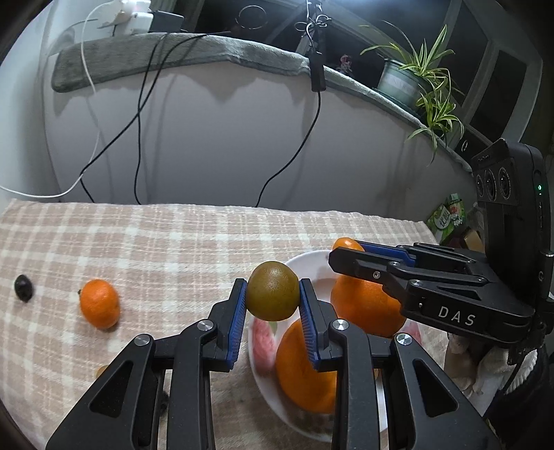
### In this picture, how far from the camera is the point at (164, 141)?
30.7 cm or so.

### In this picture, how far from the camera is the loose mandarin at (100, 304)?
10.5 cm or so.

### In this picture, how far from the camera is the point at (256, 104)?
30.0 cm or so.

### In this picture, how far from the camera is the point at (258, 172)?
40.6 cm or so.

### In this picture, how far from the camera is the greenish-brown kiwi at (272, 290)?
10.3 cm or so.

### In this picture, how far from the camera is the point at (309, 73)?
25.8 cm or so.

